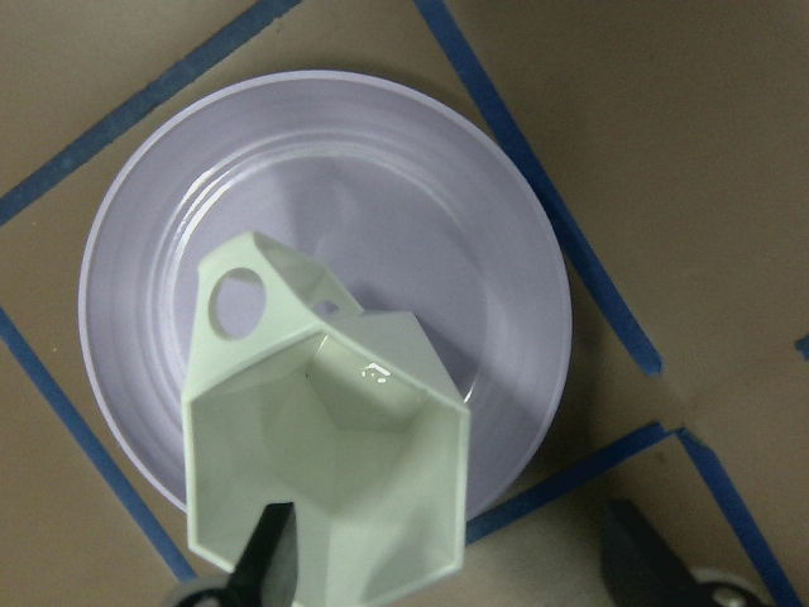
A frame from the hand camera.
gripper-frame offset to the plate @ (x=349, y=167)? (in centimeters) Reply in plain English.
3.7 centimetres to the left, 10.6 centimetres up and 9.9 centimetres forward to reach the plate.
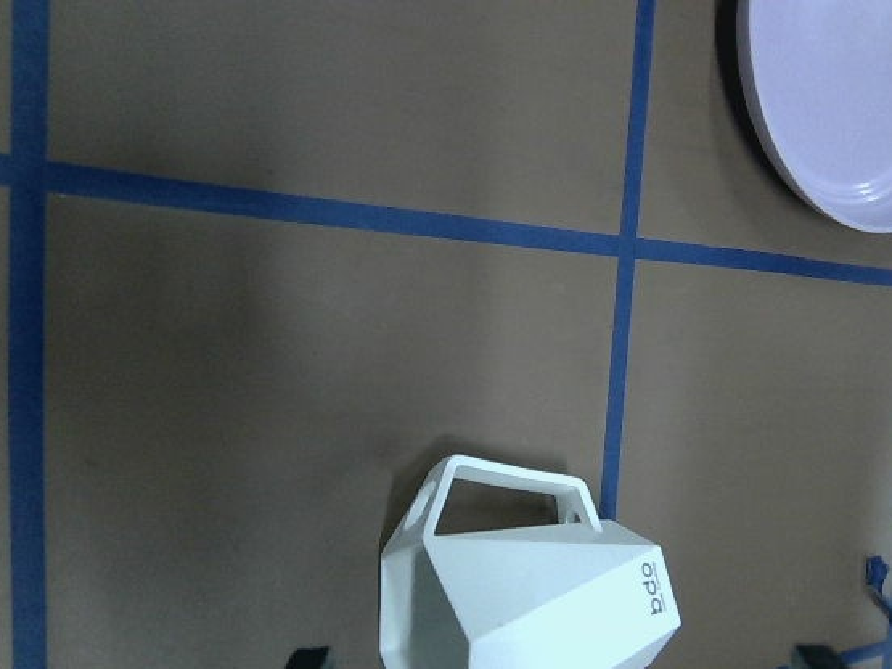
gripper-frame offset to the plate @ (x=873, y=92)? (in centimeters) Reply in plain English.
19.4 centimetres to the right, 19.7 centimetres up and 28.0 centimetres forward to reach the plate.
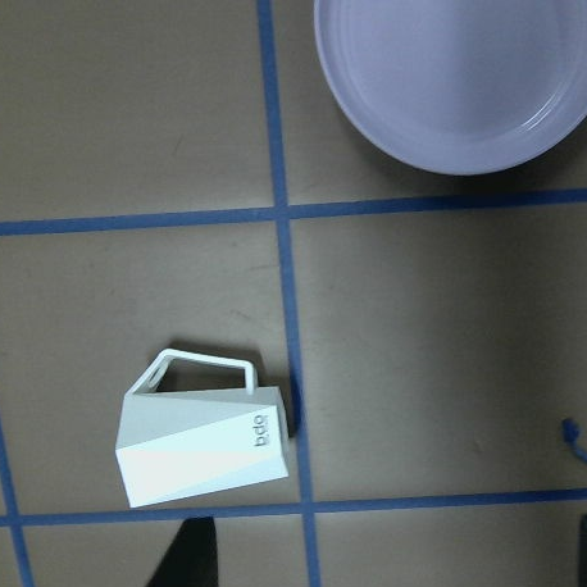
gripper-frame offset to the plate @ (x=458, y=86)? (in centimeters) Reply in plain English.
5.8 centimetres to the right, 18.3 centimetres up and 26.2 centimetres forward to reach the plate.
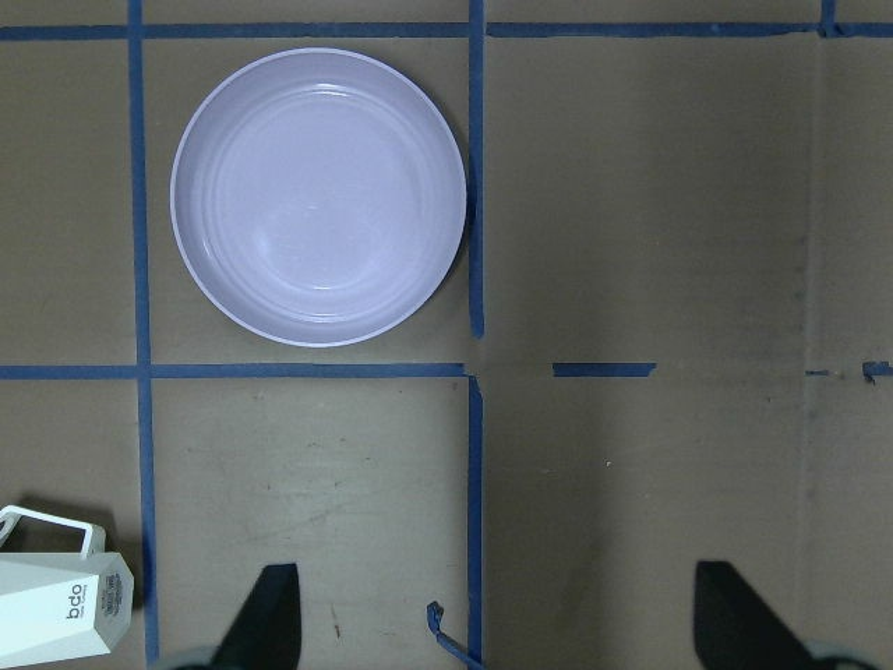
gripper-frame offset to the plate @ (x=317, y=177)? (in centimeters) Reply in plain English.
10.6 centimetres to the left, 13.8 centimetres up and 31.0 centimetres forward to reach the plate.
